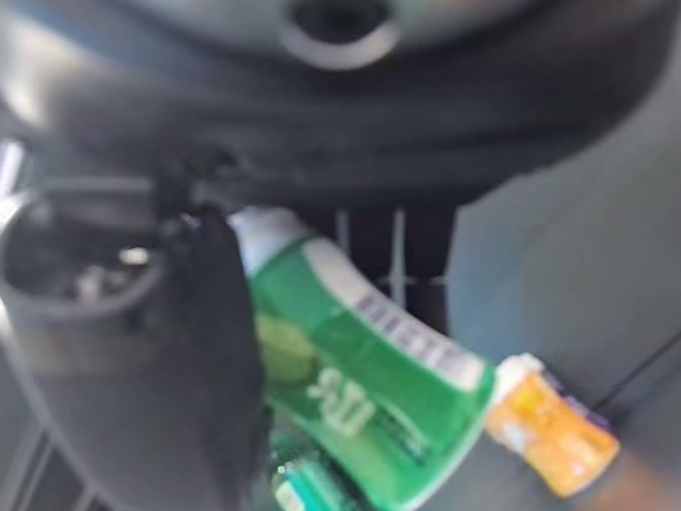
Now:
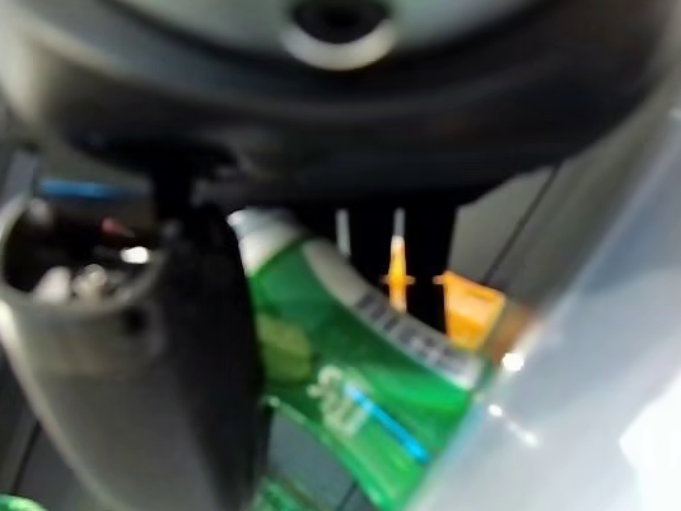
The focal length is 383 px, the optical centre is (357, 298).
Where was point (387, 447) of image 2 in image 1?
moved
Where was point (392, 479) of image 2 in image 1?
moved
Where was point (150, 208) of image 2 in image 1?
on the gripper
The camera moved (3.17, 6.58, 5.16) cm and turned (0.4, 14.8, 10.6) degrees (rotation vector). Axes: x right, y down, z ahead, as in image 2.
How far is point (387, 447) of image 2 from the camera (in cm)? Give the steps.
In image 1: it moved, so can't triangulate
Depth by eye ≈ 8.8 cm
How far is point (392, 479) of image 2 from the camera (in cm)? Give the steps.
In image 1: it moved, so can't triangulate
Depth by eye ≈ 8.8 cm
